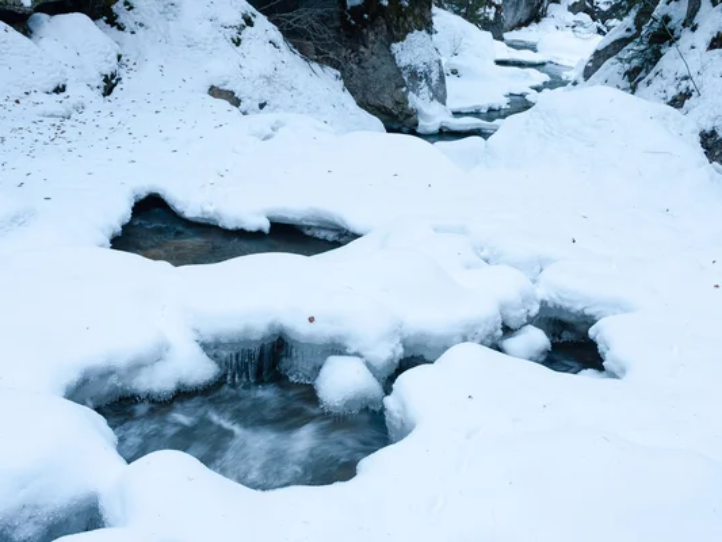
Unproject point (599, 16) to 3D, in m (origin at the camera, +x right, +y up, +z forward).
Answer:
(17.66, 18.80, 43.90)

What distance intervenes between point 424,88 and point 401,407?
13.8 meters

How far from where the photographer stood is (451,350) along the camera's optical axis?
15.9ft

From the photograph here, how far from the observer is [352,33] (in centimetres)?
1549

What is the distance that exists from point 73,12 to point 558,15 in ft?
127

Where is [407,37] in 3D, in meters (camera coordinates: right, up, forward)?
(1.25, 6.36, 16.14)

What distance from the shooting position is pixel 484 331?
5443 mm

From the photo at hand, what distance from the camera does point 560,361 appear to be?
5.81 m

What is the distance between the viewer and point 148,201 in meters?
8.34

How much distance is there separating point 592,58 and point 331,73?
7.40 meters

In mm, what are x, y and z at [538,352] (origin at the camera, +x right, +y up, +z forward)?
(1699, -786, 5674)

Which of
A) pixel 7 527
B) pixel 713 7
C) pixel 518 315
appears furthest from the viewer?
pixel 713 7

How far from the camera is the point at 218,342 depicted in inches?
199

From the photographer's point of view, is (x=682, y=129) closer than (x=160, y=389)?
No

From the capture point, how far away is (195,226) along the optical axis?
793 cm

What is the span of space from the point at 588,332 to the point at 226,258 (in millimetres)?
4153

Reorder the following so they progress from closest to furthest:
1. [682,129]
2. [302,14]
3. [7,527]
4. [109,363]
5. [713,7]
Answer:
[7,527], [109,363], [682,129], [713,7], [302,14]

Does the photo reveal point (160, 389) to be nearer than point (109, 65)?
Yes

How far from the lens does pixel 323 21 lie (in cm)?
1558

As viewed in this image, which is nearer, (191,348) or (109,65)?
(191,348)

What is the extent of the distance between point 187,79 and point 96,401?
9163 mm

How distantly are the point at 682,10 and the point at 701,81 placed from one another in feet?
9.13

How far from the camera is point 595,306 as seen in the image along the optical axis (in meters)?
5.91
